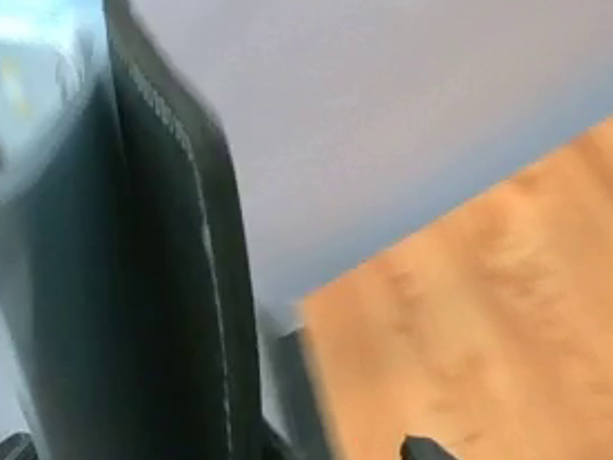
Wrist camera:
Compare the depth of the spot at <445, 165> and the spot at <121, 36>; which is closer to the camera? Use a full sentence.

Between the spot at <445, 165> and the spot at <121, 36>, the one closer to the camera is the spot at <121, 36>.

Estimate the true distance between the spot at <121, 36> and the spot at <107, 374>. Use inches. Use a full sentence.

Going straight from the spot at <121, 36> to the spot at <107, 374> covers 2.1 in.

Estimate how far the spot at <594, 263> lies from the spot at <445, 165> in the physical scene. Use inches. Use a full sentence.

The estimated distance from the spot at <594, 263> to the spot at <445, 165> is 6.6 in.

